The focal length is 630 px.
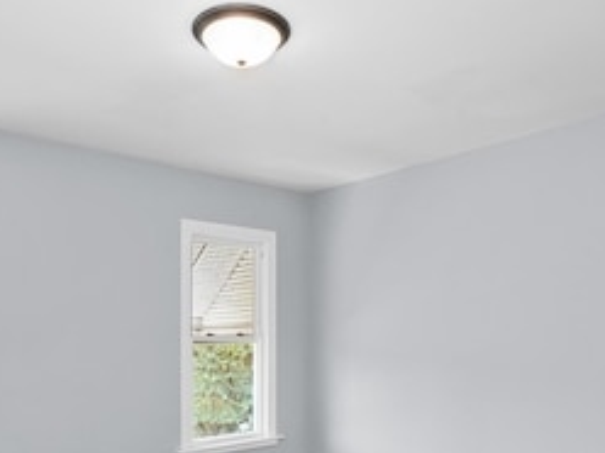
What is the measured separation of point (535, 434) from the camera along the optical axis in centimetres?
395

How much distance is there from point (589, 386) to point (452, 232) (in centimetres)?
147

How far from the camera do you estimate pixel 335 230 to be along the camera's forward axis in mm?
5664

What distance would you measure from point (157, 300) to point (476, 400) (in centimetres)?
249

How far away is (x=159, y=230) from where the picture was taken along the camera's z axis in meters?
4.88

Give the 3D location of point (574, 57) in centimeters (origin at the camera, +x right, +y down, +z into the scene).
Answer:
(129, -78, 315)

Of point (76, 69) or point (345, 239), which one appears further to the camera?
point (345, 239)

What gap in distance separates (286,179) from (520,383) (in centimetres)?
256

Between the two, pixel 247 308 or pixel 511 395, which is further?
pixel 247 308

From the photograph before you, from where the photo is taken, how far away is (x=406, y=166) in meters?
5.08

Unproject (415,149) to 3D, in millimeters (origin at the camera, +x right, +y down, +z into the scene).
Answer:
(807, -513, 4630)

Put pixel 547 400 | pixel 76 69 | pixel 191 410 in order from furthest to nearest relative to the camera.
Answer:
pixel 191 410, pixel 547 400, pixel 76 69

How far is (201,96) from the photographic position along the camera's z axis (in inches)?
143

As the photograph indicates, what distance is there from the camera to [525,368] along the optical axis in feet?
13.4

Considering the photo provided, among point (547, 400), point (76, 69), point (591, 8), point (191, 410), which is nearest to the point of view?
point (591, 8)

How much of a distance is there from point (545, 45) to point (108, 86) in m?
2.19

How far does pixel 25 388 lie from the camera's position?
4.02 meters

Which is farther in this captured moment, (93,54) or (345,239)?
(345,239)

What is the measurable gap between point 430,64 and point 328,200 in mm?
2658

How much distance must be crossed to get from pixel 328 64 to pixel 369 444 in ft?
10.5

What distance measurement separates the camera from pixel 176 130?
13.8 feet

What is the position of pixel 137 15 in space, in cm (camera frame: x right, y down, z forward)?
(-69, -85, 275)

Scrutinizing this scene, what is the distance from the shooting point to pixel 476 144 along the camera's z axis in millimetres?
4536
